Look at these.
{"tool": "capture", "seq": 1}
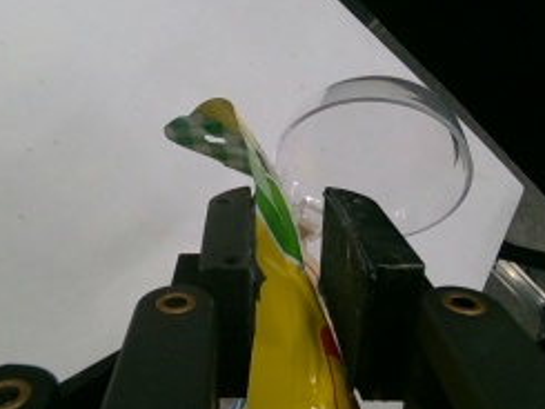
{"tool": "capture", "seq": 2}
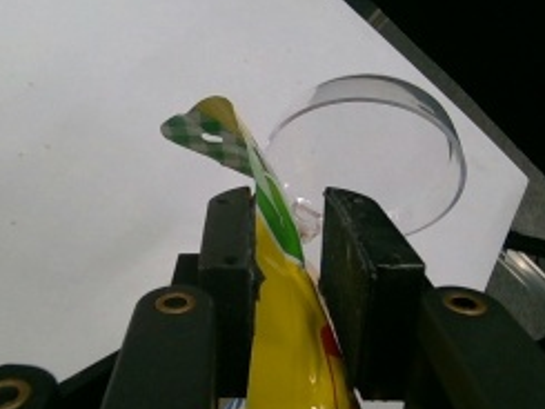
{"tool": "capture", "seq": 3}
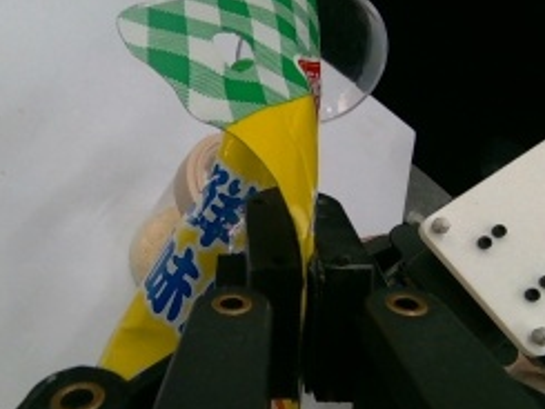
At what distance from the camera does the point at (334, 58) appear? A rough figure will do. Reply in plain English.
I'd say 274 mm.
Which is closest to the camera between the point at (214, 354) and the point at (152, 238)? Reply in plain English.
The point at (214, 354) is nearer the lens.
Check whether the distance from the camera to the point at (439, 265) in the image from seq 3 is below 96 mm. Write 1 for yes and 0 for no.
0
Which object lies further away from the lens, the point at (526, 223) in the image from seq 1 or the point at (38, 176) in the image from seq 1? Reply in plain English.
The point at (526, 223) in the image from seq 1, it's more distant.
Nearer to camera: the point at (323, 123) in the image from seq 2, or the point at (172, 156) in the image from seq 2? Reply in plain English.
The point at (323, 123) in the image from seq 2 is closest.
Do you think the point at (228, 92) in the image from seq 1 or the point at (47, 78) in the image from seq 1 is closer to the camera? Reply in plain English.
The point at (47, 78) in the image from seq 1 is closer to the camera.
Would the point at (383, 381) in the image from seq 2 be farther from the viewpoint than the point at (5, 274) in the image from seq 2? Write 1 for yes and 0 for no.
0
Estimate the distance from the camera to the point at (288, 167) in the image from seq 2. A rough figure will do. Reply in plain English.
It's roughly 204 mm from the lens.
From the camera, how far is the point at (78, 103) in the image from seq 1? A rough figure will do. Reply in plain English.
It's roughly 310 mm from the lens.
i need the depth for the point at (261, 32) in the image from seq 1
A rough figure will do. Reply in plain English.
Depth: 411 mm.
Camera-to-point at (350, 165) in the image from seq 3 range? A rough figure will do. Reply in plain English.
Around 483 mm.
